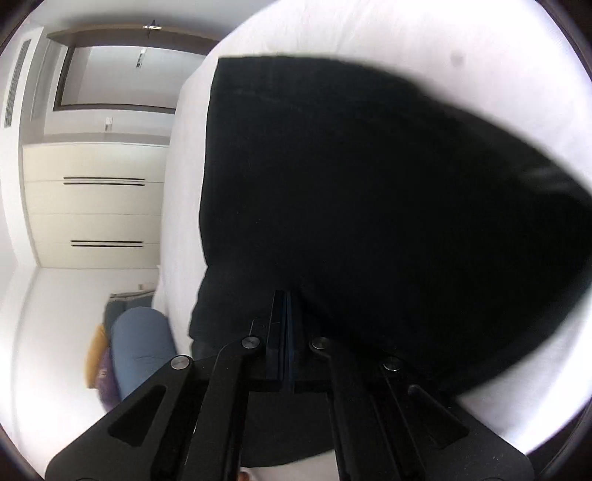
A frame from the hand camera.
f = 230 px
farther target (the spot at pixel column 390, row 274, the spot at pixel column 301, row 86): spot at pixel column 301, row 86
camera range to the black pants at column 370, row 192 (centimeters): 9
